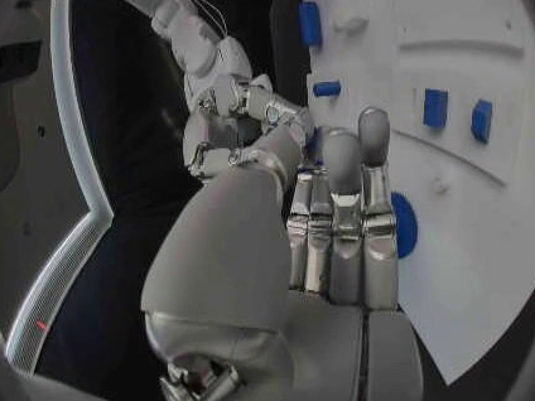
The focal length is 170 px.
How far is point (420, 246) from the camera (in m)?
0.128
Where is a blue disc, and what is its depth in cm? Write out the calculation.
Pixel: (403, 225)
Endpoints: (402, 194), (409, 253)
Size in the image = √((409 - 402)² + (253 - 194)²) = 59 px
Actual size ≈ 5.0 cm
Depth = focal length × actual size / size in the image = 170 × 5.0 / 59 = 14.4 cm
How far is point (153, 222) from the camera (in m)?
1.299
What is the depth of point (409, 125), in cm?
12.0
